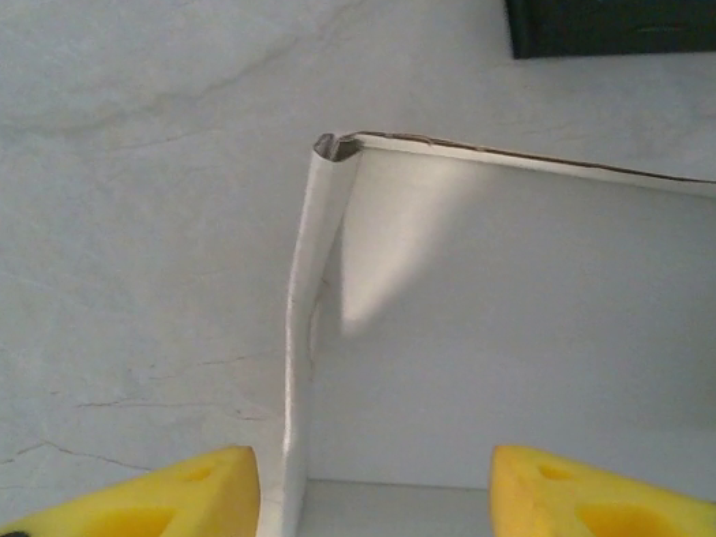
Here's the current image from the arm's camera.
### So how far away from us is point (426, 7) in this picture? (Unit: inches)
about 9.2 in

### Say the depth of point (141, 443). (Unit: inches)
about 7.7 in

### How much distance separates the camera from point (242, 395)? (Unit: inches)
about 8.0 in

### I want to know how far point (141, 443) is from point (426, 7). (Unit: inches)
about 8.4 in

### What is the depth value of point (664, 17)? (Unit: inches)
about 8.3 in

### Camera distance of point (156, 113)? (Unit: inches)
about 8.4 in

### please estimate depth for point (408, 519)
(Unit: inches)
about 8.0 in

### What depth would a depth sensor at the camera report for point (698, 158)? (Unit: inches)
about 9.3 in

